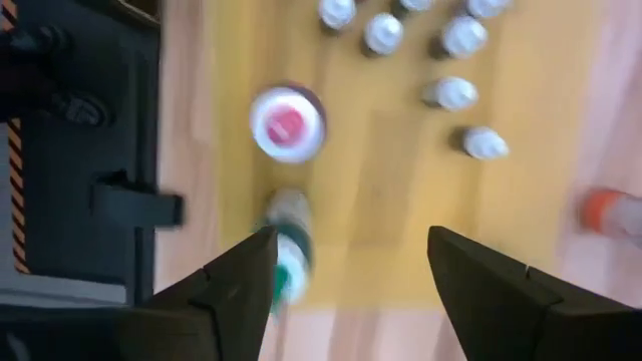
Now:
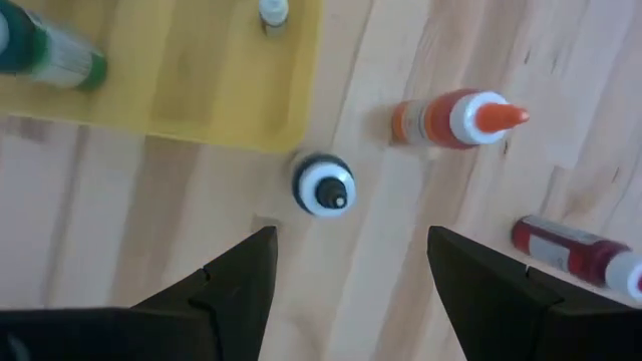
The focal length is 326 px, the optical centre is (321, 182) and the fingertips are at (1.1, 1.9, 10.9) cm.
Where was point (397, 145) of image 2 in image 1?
[586, 234]
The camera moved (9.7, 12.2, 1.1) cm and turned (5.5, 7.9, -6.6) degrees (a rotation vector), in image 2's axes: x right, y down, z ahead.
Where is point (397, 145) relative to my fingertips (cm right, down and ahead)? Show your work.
Match in image 1: (586, 234)
Lens distortion: small
Without the rotation = (586, 234) rotated by (-5.5, -7.9, 6.6) degrees = (515, 286)
Parallax in y = 286 - 145 = 141 px
Pixels from centre = 286 - 182 = 104 px
Depth = (focal length * move down - pixels from centre * move ahead) / parallax = (326 * 12.2 - 104 * 1.1) / 141 = (3977.2 - 114.4) / 141 = 3862.8 / 141 = 27.4 cm
Right of the camera = (x - centre x) * depth / focal length = (397 - 321) * 27.4 / 326 = 6.4 cm
Down from the camera = (y - centre y) * depth / focal length = (145 - 182) * 27.4 / 326 = -3.1 cm
Offset = (right, down, depth) - fingertips = (6.4, -3.1, 27.4) - (1.1, 1.9, 10.9) = (5.3, -5.0, 16.5) cm
Between the fingers? no
